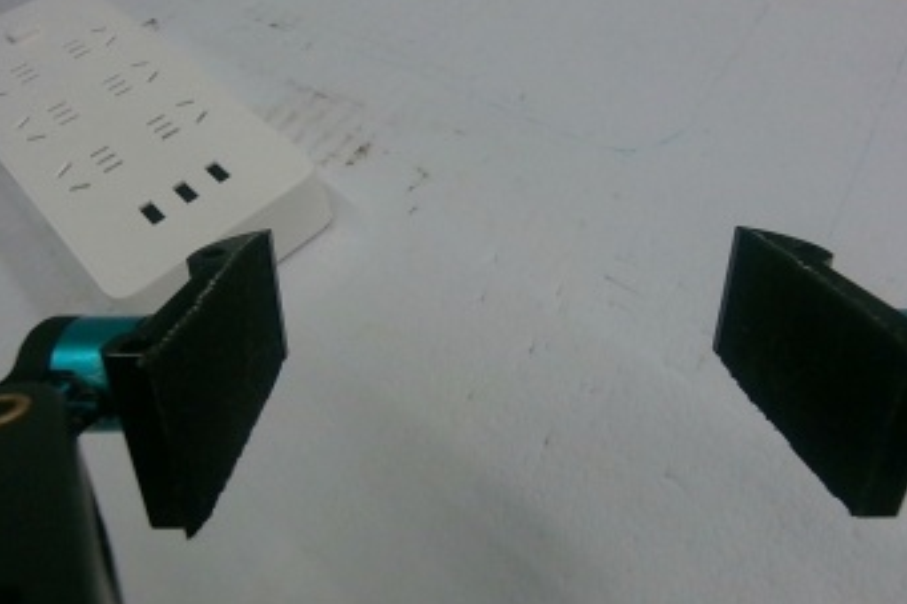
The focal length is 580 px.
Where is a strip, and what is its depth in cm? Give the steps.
Pixel: (118, 142)
Endpoints: (32, 204), (210, 77)
Size in pixels = sqrt((210 - 32)^2 + (204 - 77)^2) = 219 px
Actual size ≈ 8.8 cm
Distance = focal length * actual size / size in pixels = 580 * 8.8 / 219 = 23.3 cm
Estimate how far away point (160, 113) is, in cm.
24.1
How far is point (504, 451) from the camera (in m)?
0.183
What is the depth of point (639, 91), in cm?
27.9
